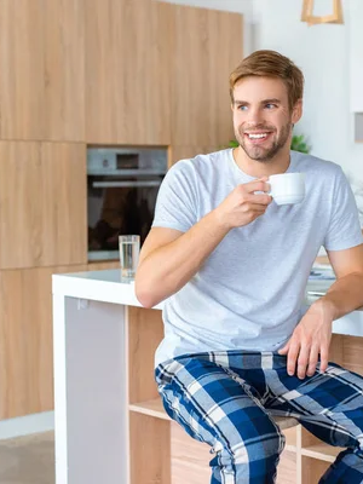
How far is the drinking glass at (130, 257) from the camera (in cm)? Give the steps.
Endpoints: (129, 234), (129, 279)
Actual span ≈ 13.8 cm
Apparent span = 279 - 234 = 45 px
Focal length ≈ 960 px
Depth = focal length * actual span / apparent span = 960 * 13.8 / 45 = 294.4 cm
